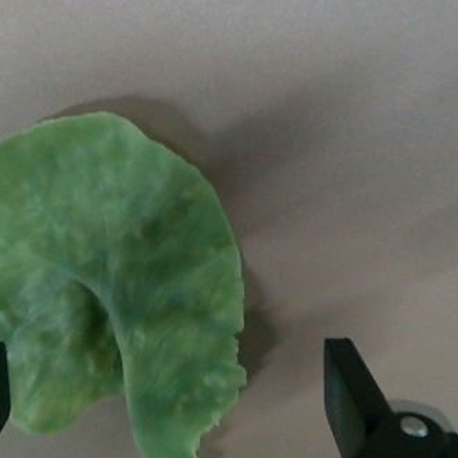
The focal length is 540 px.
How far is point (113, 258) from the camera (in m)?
0.183
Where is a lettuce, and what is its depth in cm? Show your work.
Position in the image: (96, 282)
Endpoints: (14, 136), (197, 449)
Apparent size = √((197 − 14)² + (449 − 136)²) = 363 px
Actual size ≈ 12.9 cm
Depth = focal length × actual size ÷ apparent size = 540 × 12.9 ÷ 363 = 19.2 cm
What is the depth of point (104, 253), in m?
0.183
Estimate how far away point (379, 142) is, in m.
0.171
